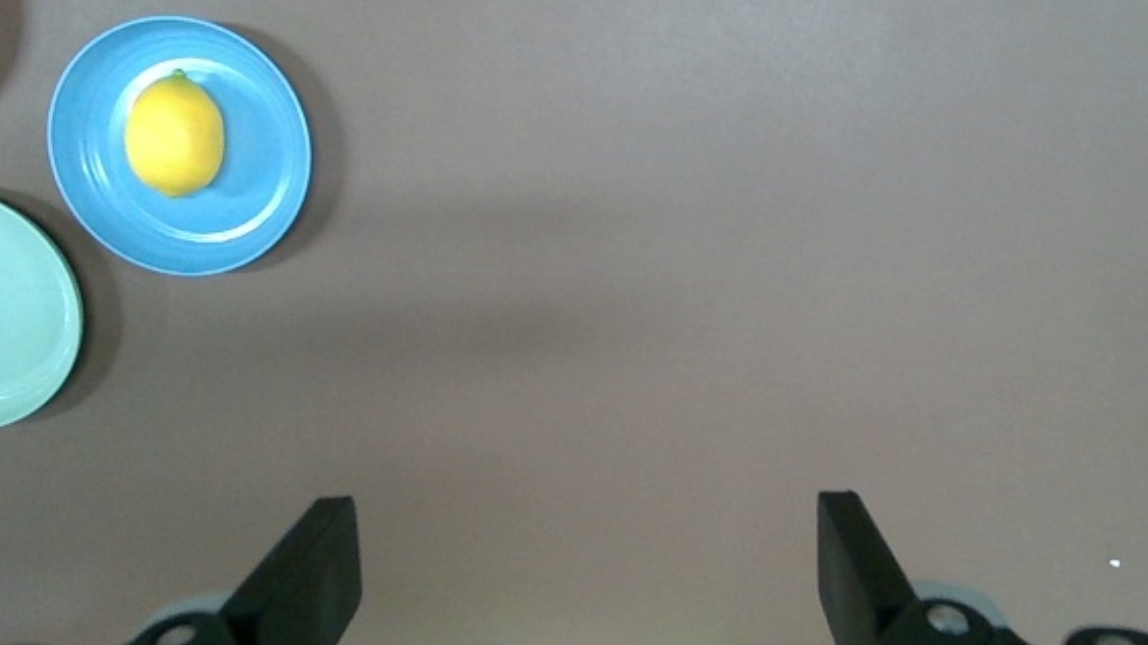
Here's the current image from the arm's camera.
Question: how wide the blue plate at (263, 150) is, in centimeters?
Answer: 20

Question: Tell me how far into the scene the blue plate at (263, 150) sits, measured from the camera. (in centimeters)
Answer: 61

